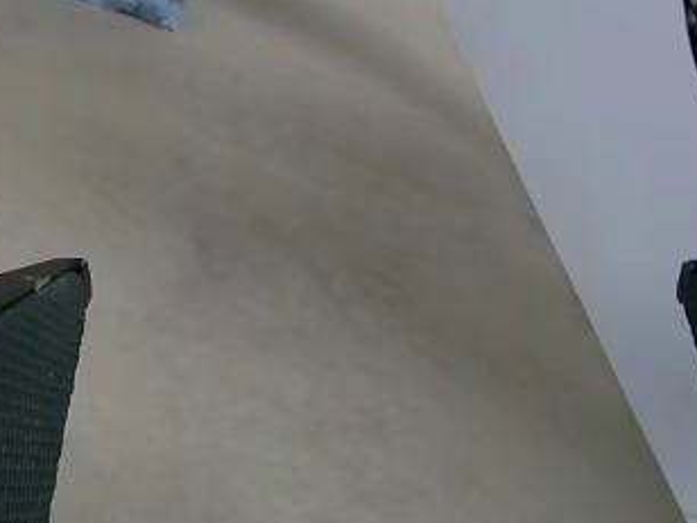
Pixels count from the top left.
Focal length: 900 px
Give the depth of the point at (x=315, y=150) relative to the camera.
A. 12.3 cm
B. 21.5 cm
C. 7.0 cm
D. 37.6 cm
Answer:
D
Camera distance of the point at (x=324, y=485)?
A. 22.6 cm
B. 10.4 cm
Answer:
A
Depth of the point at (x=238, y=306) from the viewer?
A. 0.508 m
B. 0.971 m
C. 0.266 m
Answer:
C
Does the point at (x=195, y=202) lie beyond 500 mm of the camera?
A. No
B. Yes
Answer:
A
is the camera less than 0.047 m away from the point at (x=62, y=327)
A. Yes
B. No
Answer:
B
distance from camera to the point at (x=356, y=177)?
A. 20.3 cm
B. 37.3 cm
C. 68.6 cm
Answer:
B
